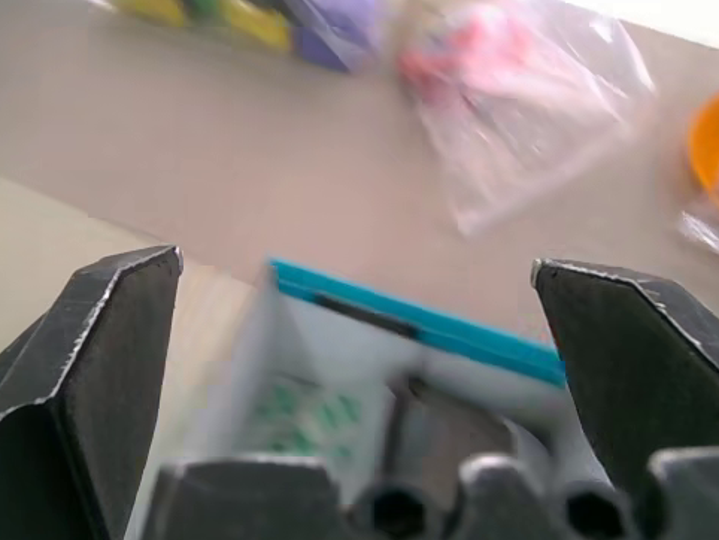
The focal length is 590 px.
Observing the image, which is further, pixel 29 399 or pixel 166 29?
pixel 166 29

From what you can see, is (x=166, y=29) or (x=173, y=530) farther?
(x=166, y=29)

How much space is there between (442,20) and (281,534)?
42.3 centimetres

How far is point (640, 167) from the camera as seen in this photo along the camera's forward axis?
0.41 meters

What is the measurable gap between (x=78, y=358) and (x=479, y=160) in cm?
34.8

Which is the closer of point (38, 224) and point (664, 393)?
point (664, 393)

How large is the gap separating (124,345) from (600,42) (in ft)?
1.40

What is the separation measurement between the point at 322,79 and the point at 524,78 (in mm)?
145

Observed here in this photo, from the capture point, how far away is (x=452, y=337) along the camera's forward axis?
0.22 meters

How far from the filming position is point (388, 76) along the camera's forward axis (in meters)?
0.44

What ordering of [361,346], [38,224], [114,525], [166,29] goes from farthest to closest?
[166,29]
[38,224]
[361,346]
[114,525]

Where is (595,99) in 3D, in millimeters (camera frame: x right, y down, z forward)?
(152, -110, 384)

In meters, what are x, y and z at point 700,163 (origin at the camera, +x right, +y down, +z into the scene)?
(0.223, -0.070, 0.398)

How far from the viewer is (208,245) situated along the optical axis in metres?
0.34

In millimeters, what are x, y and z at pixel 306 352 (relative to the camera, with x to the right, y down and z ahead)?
(-23, 35, 255)

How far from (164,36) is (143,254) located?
42.3 centimetres

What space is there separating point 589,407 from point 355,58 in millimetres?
368

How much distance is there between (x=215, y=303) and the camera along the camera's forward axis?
316 mm

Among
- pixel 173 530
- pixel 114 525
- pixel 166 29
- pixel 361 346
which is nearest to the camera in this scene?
pixel 173 530

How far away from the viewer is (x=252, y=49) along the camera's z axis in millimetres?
445

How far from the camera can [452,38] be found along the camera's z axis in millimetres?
398

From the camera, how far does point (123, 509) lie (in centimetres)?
6.9

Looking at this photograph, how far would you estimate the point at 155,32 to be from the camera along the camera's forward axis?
17.83 inches
